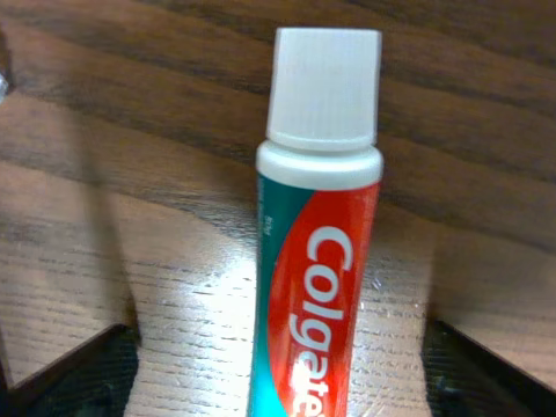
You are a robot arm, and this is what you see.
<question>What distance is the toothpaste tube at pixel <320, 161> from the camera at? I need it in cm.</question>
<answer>The z-distance from the camera to the toothpaste tube at pixel <320, 161> is 5.8 cm.</answer>
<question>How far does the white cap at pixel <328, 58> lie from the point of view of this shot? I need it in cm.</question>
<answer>The distance between the lens and the white cap at pixel <328, 58> is 5.5 cm.</answer>
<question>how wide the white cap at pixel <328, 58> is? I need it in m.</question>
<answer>The white cap at pixel <328, 58> is approximately 0.017 m in width.</answer>
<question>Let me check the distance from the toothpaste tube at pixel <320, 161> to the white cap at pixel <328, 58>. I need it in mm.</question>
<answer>The straight-line distance between the toothpaste tube at pixel <320, 161> and the white cap at pixel <328, 58> is 15 mm.</answer>
